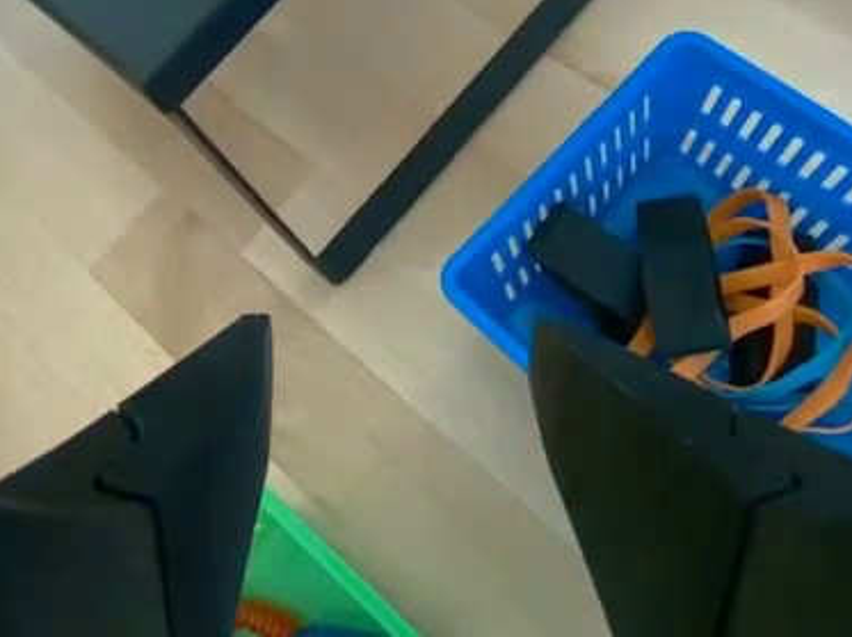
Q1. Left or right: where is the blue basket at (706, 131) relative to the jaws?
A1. right

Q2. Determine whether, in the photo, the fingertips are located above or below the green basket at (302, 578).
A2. above

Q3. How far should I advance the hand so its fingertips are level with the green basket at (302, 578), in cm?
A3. approx. 9.5 centimetres

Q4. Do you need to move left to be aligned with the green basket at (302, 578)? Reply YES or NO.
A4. YES

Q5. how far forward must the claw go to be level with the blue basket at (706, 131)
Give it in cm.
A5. approx. 14.6 centimetres

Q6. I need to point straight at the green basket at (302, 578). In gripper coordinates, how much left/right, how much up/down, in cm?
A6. left: 2.4 centimetres and down: 14.3 centimetres

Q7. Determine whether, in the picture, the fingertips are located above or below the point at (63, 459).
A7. above

